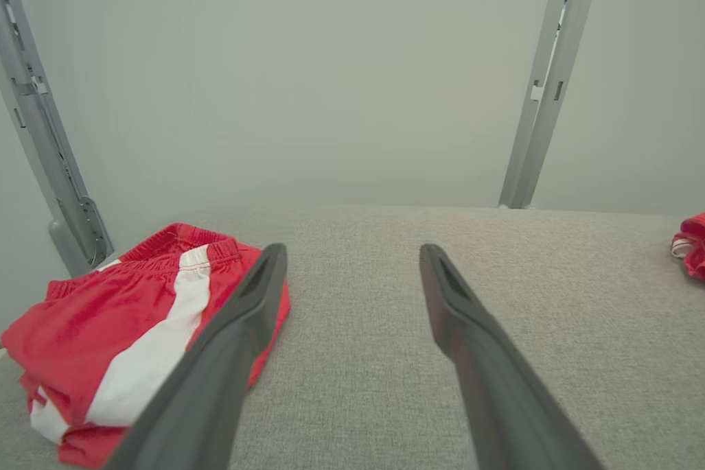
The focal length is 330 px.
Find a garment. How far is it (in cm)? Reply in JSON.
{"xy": [98, 342], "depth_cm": 19.2}
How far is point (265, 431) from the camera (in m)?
0.191
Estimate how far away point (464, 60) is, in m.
0.612
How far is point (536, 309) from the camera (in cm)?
26.7
